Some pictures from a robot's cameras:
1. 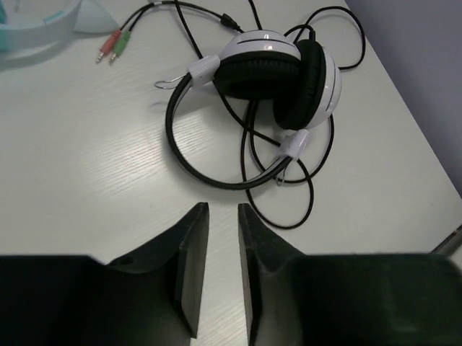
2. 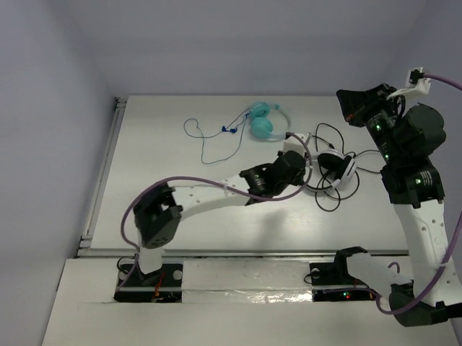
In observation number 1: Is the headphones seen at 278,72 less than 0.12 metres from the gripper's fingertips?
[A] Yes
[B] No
B
